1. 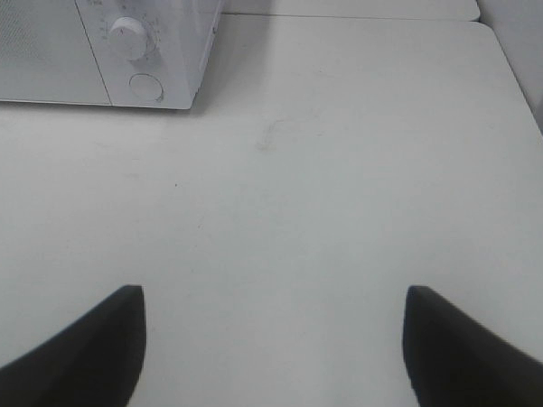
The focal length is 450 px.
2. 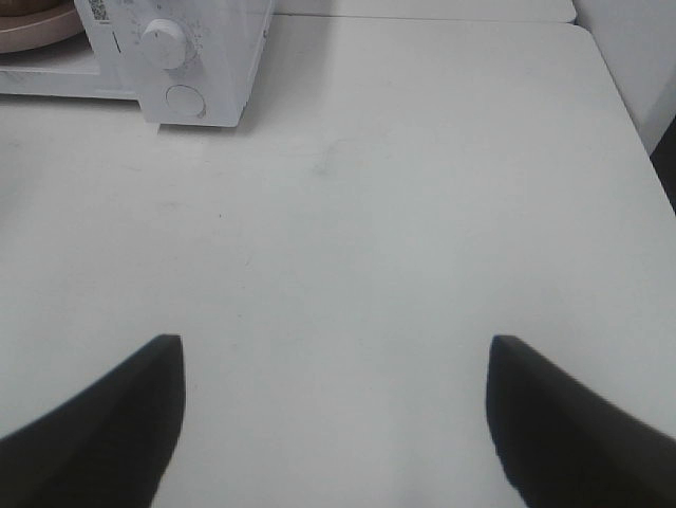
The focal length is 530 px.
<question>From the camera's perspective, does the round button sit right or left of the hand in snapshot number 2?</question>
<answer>left</answer>
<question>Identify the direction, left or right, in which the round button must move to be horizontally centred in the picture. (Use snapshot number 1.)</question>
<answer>right</answer>
